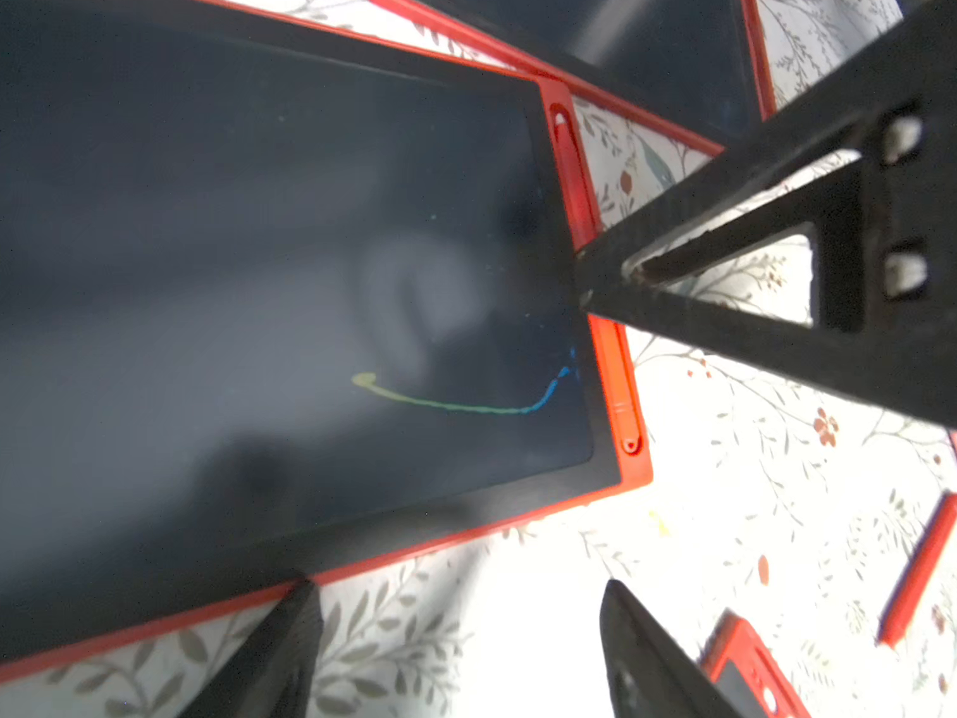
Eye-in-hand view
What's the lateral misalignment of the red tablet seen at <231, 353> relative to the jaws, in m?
0.054m left
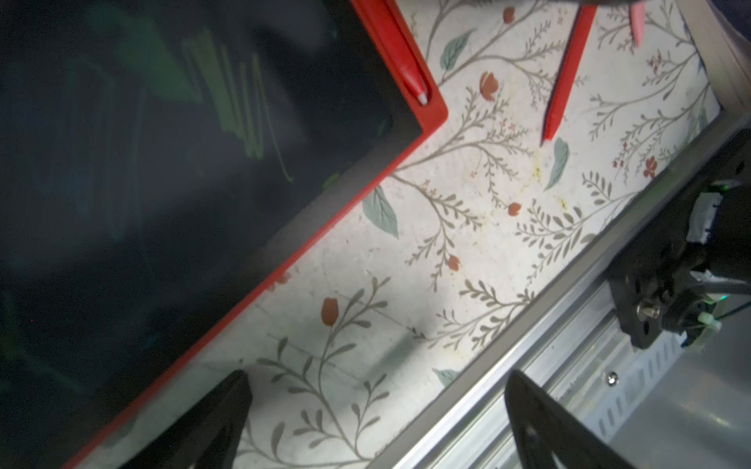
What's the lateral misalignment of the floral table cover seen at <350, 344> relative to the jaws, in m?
0.010m left
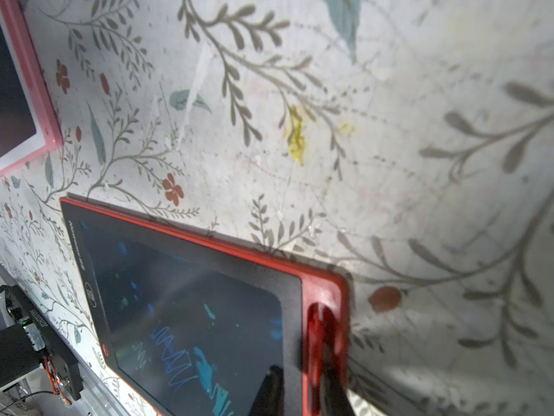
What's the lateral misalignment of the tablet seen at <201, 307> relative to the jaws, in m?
0.050m left
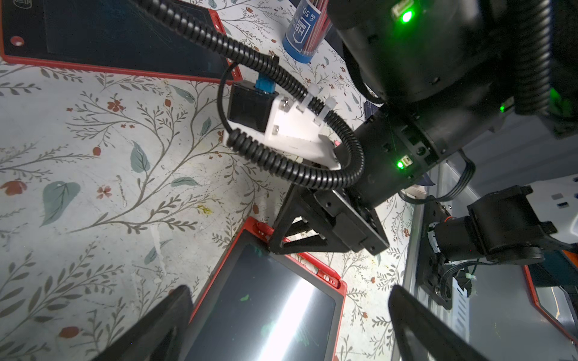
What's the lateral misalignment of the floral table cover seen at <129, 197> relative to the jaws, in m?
0.139m left
